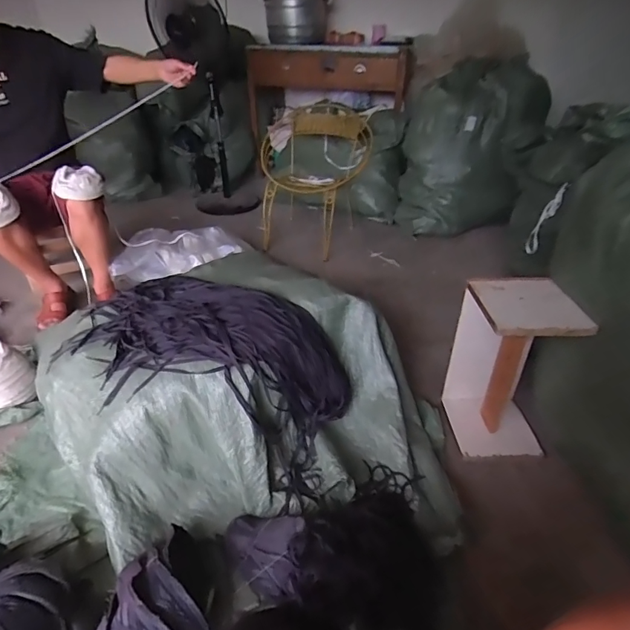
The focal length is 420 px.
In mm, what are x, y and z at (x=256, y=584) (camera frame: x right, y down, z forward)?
(-115, 525, 821)

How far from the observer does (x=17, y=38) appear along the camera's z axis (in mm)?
1414

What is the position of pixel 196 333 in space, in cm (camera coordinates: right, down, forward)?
(-25.9, 4.0, 92.3)

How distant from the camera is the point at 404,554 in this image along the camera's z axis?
0.820m

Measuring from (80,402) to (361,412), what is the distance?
2.164 ft

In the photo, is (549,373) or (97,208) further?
(97,208)

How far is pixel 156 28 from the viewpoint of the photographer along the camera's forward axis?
2254 millimetres

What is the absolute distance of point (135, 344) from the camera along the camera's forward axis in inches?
36.73

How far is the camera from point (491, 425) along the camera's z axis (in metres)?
1.191

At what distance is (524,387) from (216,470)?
0.898 metres

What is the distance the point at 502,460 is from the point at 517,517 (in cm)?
13.7

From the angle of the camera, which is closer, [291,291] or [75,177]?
[291,291]

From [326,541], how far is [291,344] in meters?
0.397

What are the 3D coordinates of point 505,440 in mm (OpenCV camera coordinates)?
(544, 358, 1200)

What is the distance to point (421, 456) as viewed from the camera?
1.047 metres

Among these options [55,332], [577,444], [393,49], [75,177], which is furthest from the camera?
[393,49]

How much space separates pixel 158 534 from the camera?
0.880 m

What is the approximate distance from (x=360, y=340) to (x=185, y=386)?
469 millimetres

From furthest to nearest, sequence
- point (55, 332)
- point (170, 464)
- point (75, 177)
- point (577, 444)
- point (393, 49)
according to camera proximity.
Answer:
point (393, 49), point (75, 177), point (55, 332), point (577, 444), point (170, 464)

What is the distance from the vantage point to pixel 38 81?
150.6 cm

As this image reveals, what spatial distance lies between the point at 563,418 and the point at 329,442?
58.5cm

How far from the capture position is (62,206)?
1.395 m

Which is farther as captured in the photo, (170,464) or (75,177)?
(75,177)
